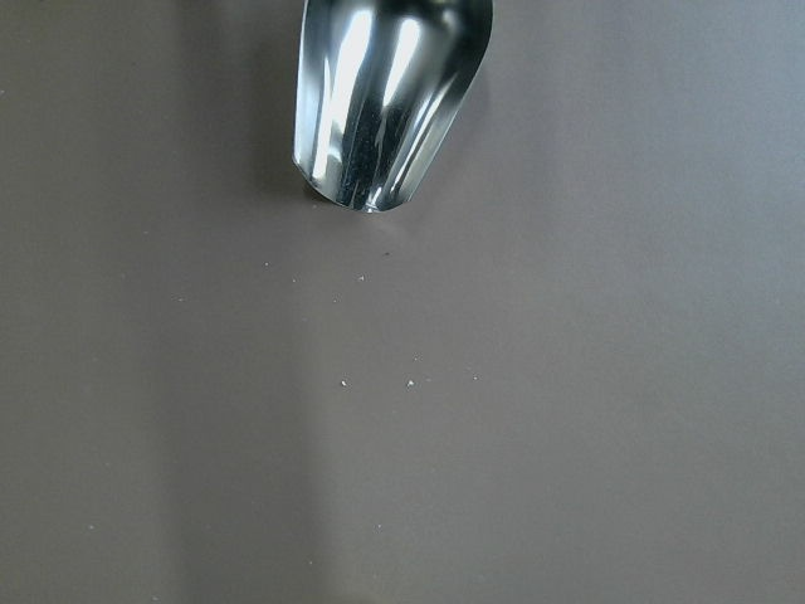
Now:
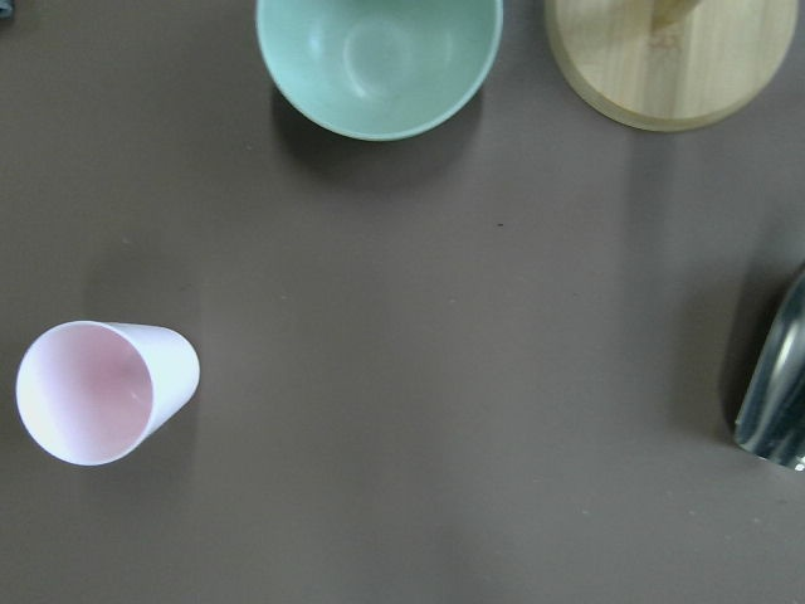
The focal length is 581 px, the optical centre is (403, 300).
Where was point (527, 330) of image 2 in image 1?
[91, 114]
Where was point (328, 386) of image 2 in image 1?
out of view
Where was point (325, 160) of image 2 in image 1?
out of view
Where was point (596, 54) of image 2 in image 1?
out of view
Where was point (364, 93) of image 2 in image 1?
out of view
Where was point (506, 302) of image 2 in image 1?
[64, 87]
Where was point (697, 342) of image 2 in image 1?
[271, 99]
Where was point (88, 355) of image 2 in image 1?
out of view
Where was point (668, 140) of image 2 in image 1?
out of view
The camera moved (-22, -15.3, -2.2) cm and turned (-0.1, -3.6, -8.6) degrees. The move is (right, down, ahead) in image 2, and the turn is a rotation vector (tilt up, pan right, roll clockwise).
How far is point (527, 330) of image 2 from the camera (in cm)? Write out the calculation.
Match in image 1: (91, 114)
Lens distortion: small
With the camera's turn undone = (91, 114) rotated by (0.1, 3.6, 8.6) degrees = (166, 78)
Shift in x = 166 - 527 = -361 px
Pixels from centre = 166 - 403 = -237 px
Depth = (focal length × move right - pixels from centre × move ahead) / shift = (581 × (-22) - (-237) × (-2.2)) / (-361) = (-12782 - 521.4) / (-361) = -13303.4 / (-361) = 36.9 cm
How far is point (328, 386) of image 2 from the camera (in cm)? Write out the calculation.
Match in image 1: out of view, so can't triangulate
Depth by eye ≈ 37.9 cm
